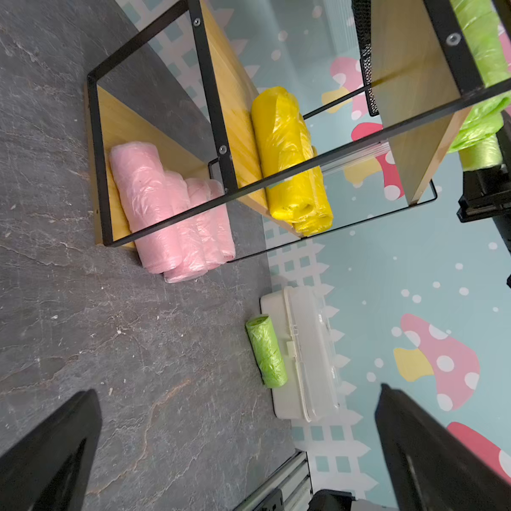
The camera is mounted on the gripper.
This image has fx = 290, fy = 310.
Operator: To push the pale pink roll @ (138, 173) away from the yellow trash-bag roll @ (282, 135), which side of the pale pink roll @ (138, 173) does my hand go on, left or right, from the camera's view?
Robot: Right
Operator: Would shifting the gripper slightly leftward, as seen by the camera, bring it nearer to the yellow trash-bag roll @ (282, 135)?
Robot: No
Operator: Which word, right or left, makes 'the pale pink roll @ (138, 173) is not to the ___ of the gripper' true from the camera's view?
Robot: Right
